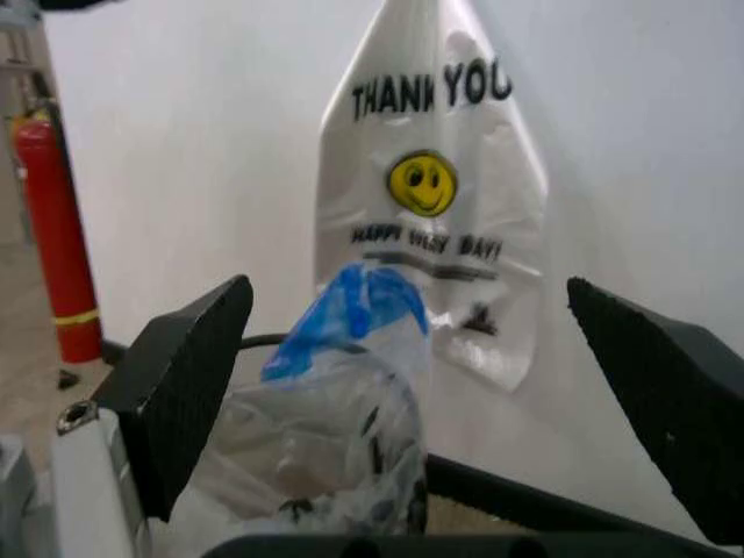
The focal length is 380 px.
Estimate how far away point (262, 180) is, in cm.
61.6
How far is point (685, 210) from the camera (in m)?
0.396
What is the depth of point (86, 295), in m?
0.908
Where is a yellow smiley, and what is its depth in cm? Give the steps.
Position in the image: (422, 180)
Endpoints: (397, 162), (450, 202)
Size in pixels = √((450 - 397)² + (202 - 162)²) = 66 px
Actual size ≈ 8.7 cm
Distance from the camera = focal length · actual size / size in pixels = 380 · 8.7 / 66 = 50.1 cm
